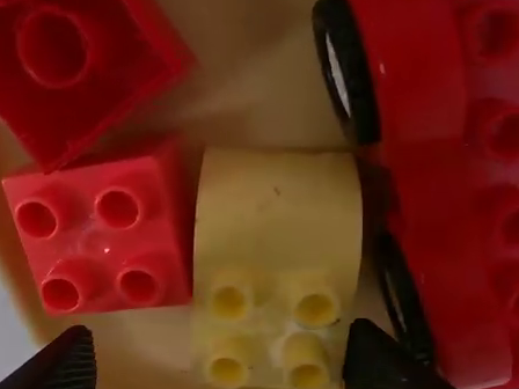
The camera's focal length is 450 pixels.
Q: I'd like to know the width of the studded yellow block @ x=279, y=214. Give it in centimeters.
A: About 3.3 centimeters
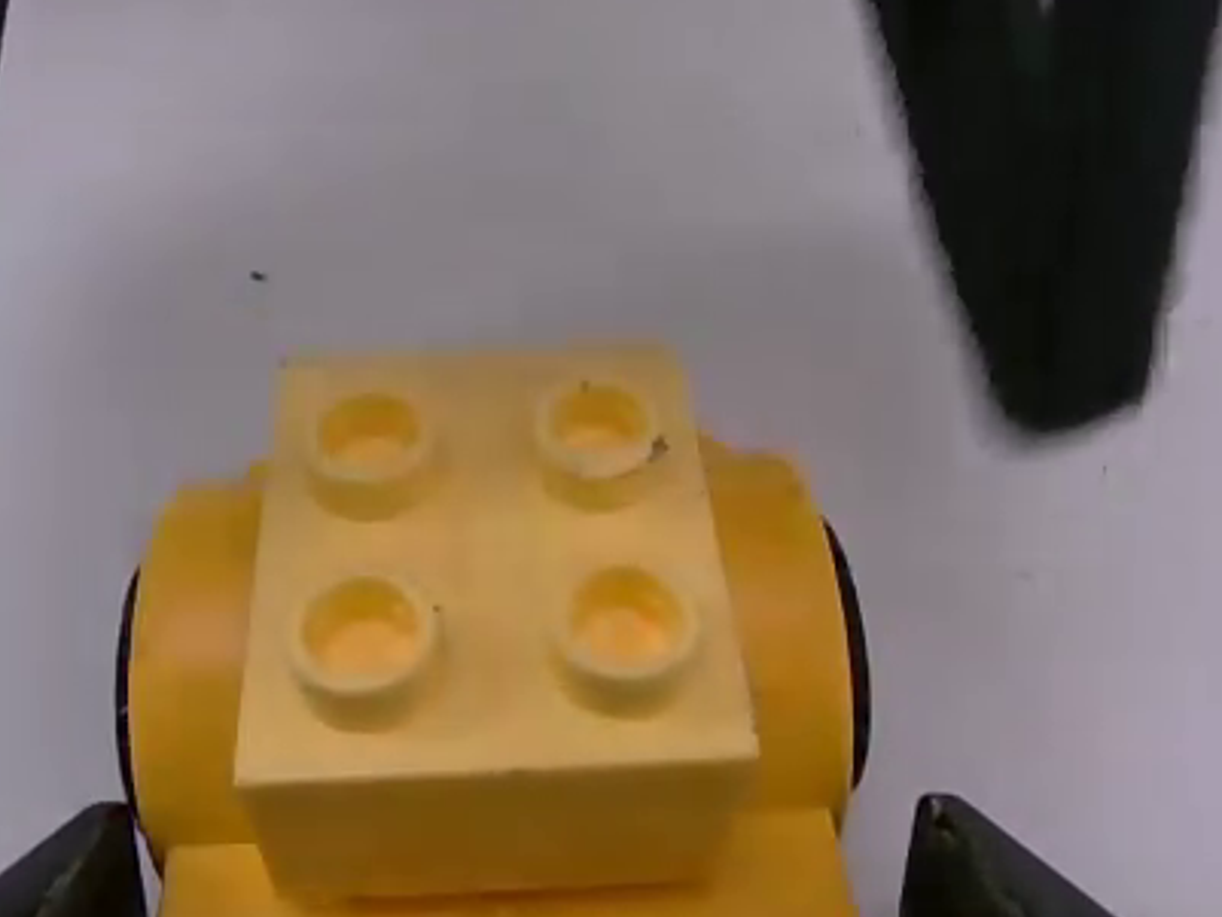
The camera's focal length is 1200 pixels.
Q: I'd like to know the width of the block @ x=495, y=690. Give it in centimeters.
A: About 3.2 centimeters
